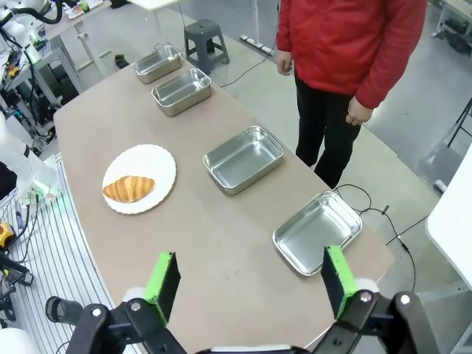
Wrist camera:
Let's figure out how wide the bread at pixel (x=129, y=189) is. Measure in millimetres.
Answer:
About 70 millimetres
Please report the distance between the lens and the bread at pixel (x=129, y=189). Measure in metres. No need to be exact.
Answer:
About 0.65 metres
